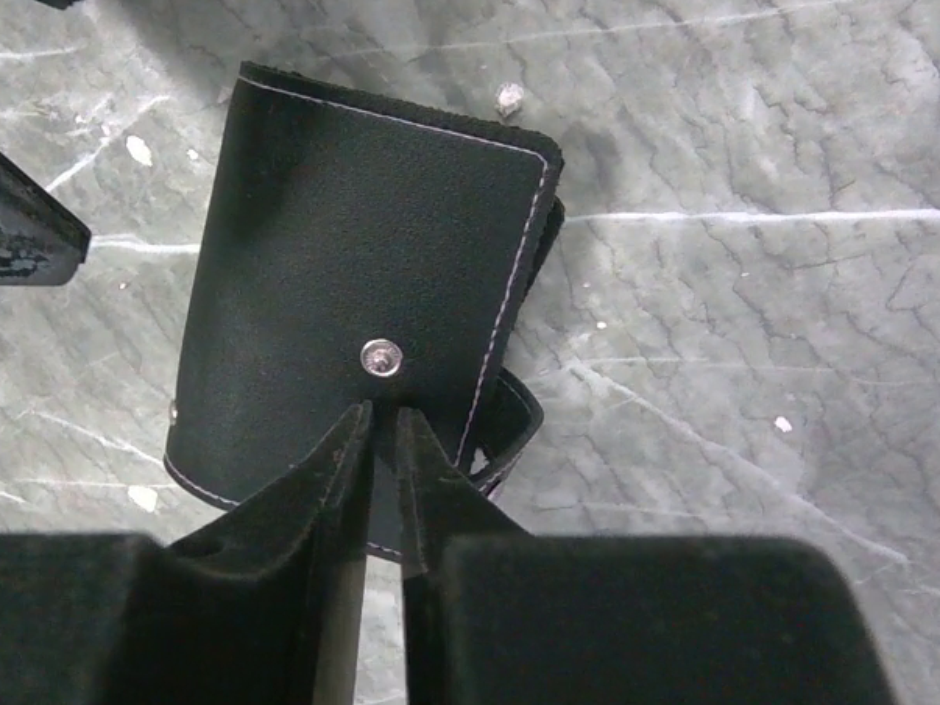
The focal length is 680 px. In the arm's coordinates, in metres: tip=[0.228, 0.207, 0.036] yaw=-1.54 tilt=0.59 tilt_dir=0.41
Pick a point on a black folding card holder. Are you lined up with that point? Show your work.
Black folding card holder: pixel (385, 211)
Going straight down, the gripper lands at: (415, 374)
Gap right in the picture ≈ 0.000 m
Gap up in the picture ≈ 0.046 m
Picture right, in the arm's axes = (cos(yaw), sin(yaw)) = (cos(-1.54), sin(-1.54)) = (0.031, -1.000)
Picture up, in the arm's axes = (-sin(yaw), cos(yaw)) = (1.000, 0.031)
Move = gap right × picture right + gap up × picture up = 0.000 × (0.031, -1.000) + 0.046 × (1.000, 0.031) = (0.046, 0.001) m
Goal = tip + move = (0.228, 0.207) + (0.046, 0.001) = (0.274, 0.208) m
Length of the move = √(0.046² + 0.001²) = 0.046 m
Lined up (within 0.02 m)? 0.046 ≥ 0.02, so no
